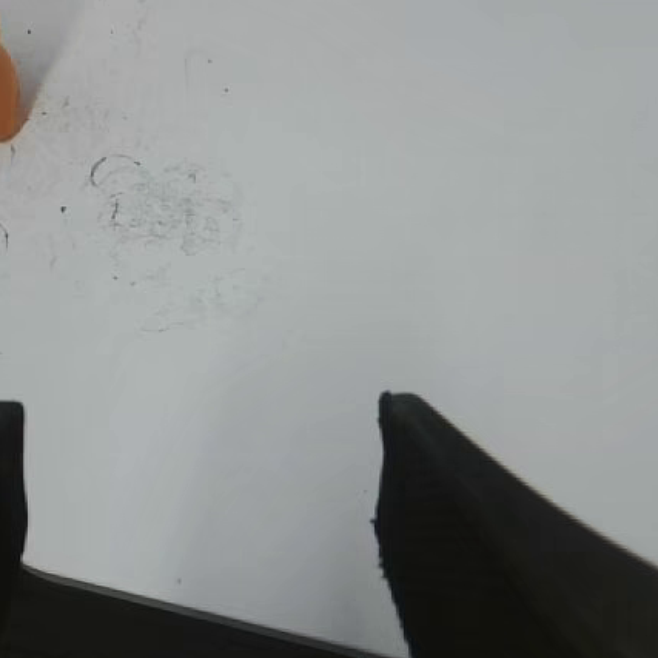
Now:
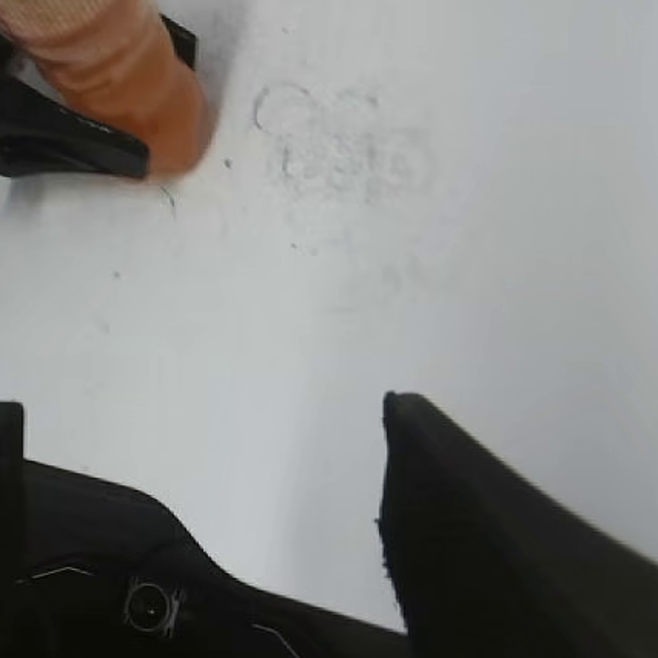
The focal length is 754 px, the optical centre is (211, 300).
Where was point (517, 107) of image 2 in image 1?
[304, 192]
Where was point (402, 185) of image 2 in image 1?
[213, 239]
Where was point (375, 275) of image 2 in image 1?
[185, 305]
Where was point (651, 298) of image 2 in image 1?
[401, 335]
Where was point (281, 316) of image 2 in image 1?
[99, 334]
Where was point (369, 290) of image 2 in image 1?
[179, 317]
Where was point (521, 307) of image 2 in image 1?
[303, 337]
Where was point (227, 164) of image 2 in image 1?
[62, 209]
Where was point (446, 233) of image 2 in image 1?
[246, 277]
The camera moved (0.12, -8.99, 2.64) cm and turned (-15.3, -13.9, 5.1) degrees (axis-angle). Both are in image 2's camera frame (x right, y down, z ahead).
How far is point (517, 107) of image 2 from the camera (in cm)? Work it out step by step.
Match in image 1: (304, 192)
Lens distortion: small
Corrected for the turn = (304, 192) rotated by (15.3, 13.9, -5.1) degrees = (495, -61)
Disparity in y = -61 − 107 = -168 px
Pixels from centre = -61 − 300 = -361 px
Depth = (focal length × move down − pixels from centre × move ahead) ÷ disparity = (754 × (-8.99) − (-361) × 2.64) ÷ (-168) = (-6778.46 − (-953.04)) ÷ (-168) = -5825.42 ÷ (-168) = 34.7 cm
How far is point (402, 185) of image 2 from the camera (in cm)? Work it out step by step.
Match in image 1: (213, 239)
Lens distortion: small
Corrected for the turn = (213, 239) rotated by (15.3, 13.9, -5.1) degrees = (391, 12)
Disparity in y = 12 − 185 = -173 px
Pixels from centre = 12 − 300 = -288 px
Depth = (focal length × move down − pixels from centre × move ahead) ÷ disparity = (754 × (-8.99) − (-288) × 2.64) ÷ (-173) = (-6778.46 − (-760.32)) ÷ (-173) = -6018.14 ÷ (-173) = 34.8 cm
